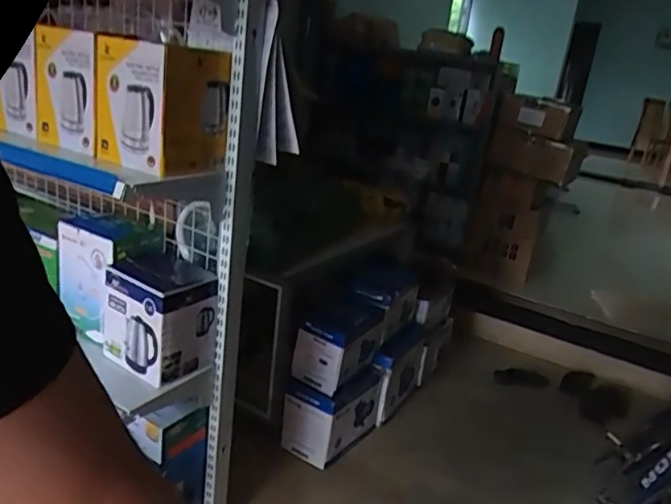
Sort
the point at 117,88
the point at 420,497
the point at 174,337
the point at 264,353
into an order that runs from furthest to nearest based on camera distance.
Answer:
the point at 264,353 > the point at 420,497 > the point at 174,337 > the point at 117,88

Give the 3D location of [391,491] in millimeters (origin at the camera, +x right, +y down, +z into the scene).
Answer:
(176, 755, 1846)

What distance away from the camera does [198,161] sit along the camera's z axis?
49.95 inches

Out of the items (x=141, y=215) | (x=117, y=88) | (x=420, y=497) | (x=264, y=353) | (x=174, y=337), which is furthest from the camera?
(x=264, y=353)

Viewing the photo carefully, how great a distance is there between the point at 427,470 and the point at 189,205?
114.2 centimetres

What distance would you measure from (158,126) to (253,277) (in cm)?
87.3

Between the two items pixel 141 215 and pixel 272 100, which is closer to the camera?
pixel 272 100

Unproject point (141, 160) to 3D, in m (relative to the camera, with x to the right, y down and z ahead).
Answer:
(-0.395, -0.186, 1.190)

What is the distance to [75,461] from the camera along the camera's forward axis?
0.264 meters

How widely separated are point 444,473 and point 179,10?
1.557 meters

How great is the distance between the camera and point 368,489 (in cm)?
187.2

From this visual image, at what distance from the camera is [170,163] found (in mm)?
1229

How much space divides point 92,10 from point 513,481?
6.000 feet

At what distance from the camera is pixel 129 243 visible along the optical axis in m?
1.529

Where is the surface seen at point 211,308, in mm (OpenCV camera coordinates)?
(-296, 135, 1392)

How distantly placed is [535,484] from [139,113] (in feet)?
5.075

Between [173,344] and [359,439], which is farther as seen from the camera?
[359,439]

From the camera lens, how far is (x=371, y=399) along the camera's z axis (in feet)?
6.839

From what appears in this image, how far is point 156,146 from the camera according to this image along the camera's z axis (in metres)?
1.165

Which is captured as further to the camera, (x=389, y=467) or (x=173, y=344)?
(x=389, y=467)

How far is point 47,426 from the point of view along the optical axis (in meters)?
0.265

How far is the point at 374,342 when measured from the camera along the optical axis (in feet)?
6.875

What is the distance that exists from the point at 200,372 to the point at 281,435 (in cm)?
69.6
